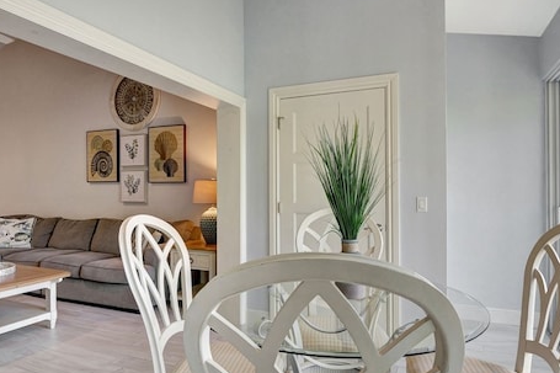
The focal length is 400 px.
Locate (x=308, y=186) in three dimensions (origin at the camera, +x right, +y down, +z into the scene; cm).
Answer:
(24, 0, 333)

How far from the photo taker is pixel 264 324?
5.35 ft

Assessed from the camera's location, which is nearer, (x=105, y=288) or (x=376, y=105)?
(x=376, y=105)

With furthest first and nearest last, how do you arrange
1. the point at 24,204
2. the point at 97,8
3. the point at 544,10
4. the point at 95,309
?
1. the point at 24,204
2. the point at 95,309
3. the point at 544,10
4. the point at 97,8

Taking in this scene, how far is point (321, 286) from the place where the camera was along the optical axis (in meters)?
0.66

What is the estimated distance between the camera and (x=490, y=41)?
3571mm

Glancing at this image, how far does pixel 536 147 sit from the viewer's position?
3435 mm

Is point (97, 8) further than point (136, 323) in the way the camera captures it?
No

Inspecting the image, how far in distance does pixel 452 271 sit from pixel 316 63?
7.37ft

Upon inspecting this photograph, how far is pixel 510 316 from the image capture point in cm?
348

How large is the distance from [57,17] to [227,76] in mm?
1538

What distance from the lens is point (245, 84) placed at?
11.8 feet

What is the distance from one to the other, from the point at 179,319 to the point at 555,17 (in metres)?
3.45

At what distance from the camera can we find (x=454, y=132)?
3668 mm

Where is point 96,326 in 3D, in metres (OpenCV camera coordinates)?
(-1.60, 1.23, 3.44)

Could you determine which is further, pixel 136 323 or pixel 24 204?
pixel 24 204

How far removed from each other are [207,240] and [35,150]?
3586 millimetres

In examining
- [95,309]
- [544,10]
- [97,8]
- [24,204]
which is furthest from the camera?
[24,204]

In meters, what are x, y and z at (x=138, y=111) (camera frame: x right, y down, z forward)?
(-1.82, -0.96, 5.16)

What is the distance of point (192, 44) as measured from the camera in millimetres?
2973

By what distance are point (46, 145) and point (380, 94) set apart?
16.7 feet

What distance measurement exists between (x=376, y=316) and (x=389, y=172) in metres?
1.59

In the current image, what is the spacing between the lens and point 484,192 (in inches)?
141
